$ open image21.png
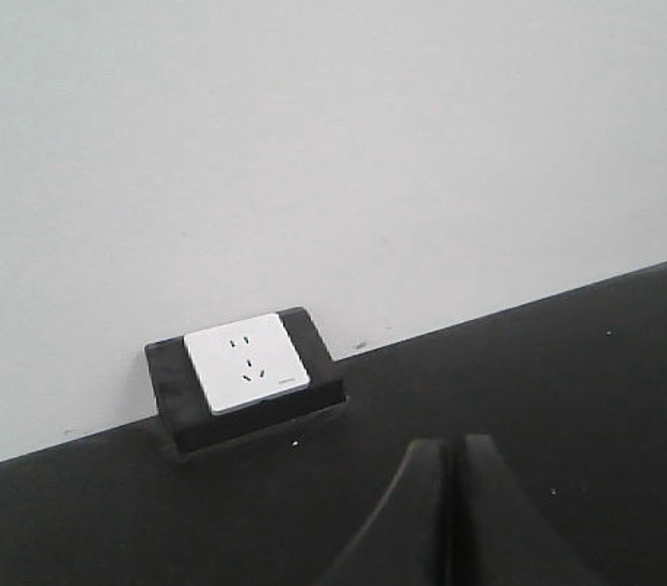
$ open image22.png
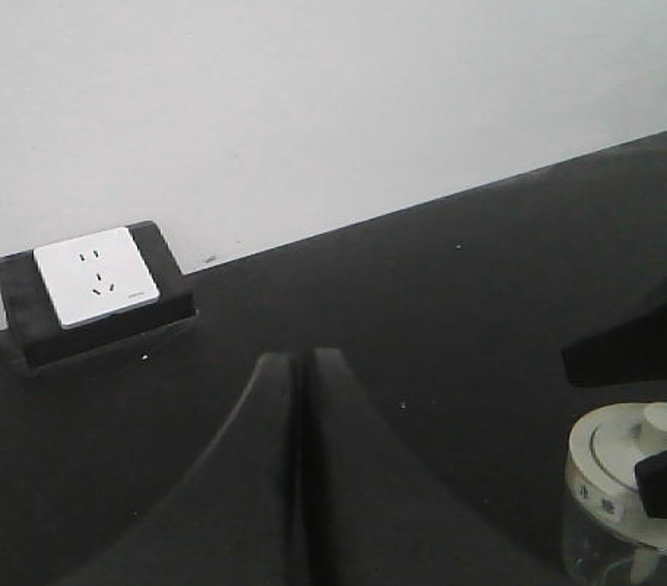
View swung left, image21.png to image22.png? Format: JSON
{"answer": "no"}
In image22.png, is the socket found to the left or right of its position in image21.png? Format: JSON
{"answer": "left"}
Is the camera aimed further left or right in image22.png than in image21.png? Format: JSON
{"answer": "right"}
